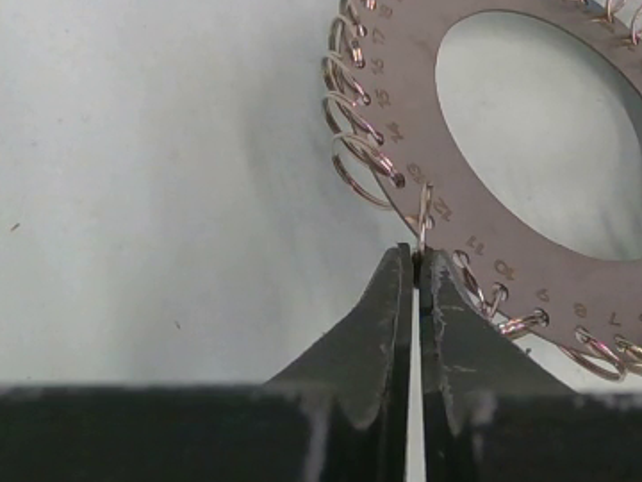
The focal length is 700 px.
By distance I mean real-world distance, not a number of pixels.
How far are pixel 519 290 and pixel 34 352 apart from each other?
137mm

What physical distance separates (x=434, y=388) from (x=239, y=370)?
136 mm

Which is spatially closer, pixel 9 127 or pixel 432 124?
pixel 432 124

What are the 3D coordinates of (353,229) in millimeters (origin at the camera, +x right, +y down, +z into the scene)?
(11, -4, 218)

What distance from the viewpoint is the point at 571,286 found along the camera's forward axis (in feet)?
0.546

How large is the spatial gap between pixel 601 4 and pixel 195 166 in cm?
15.1

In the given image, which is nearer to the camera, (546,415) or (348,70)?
(546,415)

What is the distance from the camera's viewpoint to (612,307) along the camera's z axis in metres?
0.168

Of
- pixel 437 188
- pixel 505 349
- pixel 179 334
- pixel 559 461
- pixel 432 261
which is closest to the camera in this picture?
pixel 559 461

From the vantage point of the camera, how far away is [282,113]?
22.4 cm

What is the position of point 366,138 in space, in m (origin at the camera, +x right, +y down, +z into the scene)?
(0.011, -0.025, 0.170)

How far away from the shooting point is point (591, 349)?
0.161 m

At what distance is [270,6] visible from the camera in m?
0.230

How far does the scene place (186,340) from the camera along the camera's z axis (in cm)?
21.2

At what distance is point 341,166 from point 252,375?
0.067 m

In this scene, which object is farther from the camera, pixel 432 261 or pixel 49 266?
pixel 49 266

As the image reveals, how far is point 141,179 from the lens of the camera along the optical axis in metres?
0.220

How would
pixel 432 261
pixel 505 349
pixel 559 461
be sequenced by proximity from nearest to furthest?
1. pixel 559 461
2. pixel 505 349
3. pixel 432 261

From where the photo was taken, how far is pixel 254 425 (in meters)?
0.035

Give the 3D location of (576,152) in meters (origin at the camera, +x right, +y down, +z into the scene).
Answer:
(0.085, -0.029, 0.222)

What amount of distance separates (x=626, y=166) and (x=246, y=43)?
5.22 inches

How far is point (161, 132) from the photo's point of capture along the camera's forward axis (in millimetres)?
223
